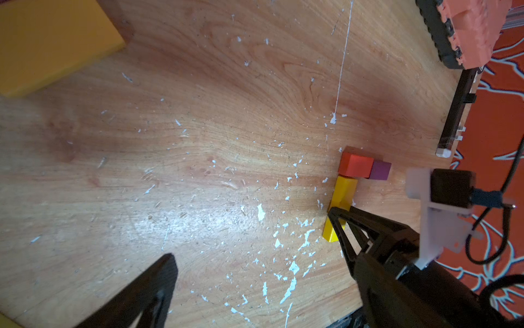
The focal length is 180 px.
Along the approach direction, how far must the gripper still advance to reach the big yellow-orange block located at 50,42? About 0.043 m
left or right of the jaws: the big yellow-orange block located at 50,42 Left
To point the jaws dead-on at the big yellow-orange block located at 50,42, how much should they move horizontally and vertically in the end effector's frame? 0.106 m to the left, 0.095 m up
